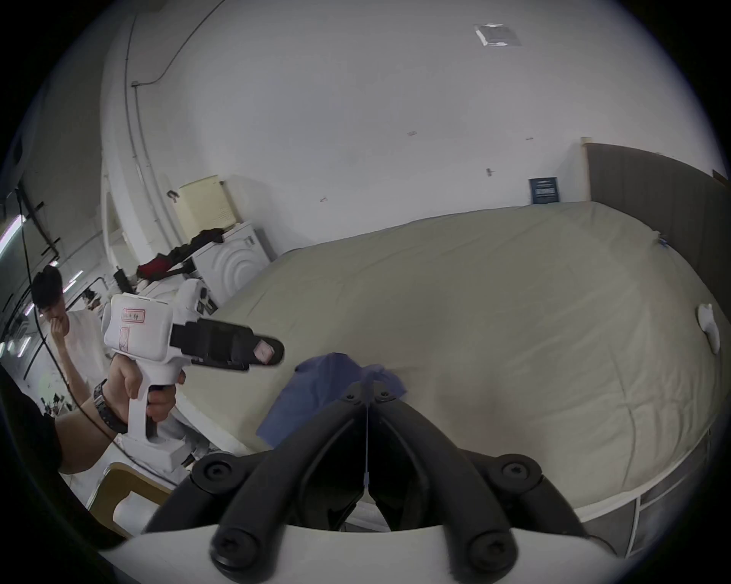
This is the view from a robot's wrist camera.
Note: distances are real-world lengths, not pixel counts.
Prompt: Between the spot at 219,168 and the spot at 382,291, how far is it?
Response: approx. 1.80 m

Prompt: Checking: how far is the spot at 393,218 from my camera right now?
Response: approx. 1.20 m

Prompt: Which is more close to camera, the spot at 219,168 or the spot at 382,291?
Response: the spot at 382,291

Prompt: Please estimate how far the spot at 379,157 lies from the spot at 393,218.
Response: approx. 0.36 m

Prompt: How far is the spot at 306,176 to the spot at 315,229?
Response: approx. 0.37 m

